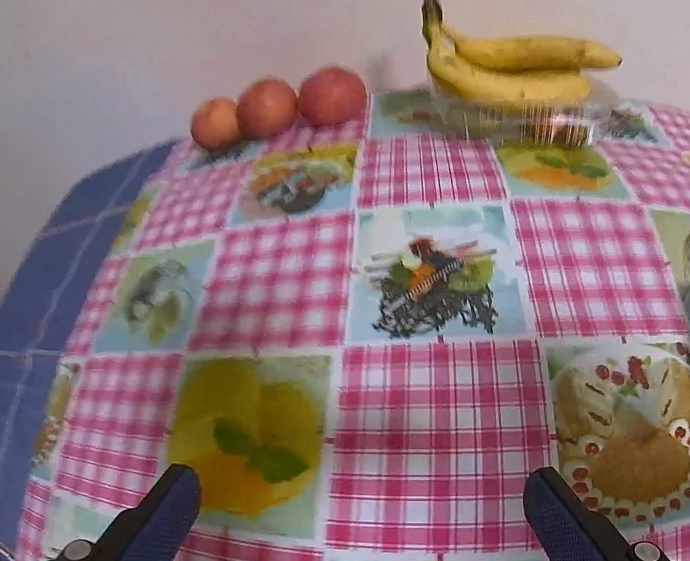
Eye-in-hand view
> Nearer to camera: the spot at 104,408, or the spot at 683,403? Use a full sentence.
Comparing the spot at 104,408 and the spot at 683,403, the smaller distance from the camera belongs to the spot at 683,403.
> Estimate the distance from the camera to the spot at 241,524. (in meters) Use a full sentence.
From the lens, the spot at 241,524 is about 0.180 metres away.
> Give the depth of the spot at 54,253 relative to the camera. (in meters) Use a full sentence.
From where the picture was taken, the spot at 54,253 is about 0.448 metres away.
